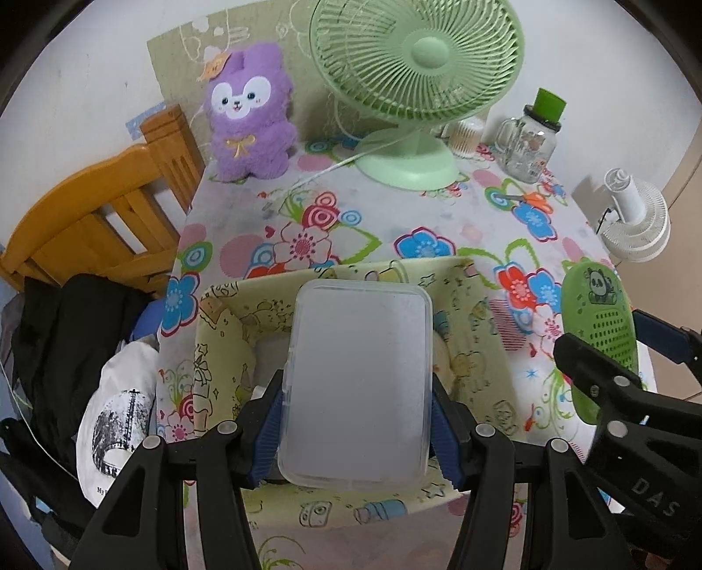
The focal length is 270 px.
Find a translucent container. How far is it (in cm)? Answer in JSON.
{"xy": [356, 380], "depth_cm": 9.7}
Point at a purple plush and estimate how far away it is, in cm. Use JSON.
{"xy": [247, 99], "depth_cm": 26.5}
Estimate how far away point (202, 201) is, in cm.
35.3
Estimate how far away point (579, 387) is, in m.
0.080
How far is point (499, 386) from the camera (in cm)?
14.9
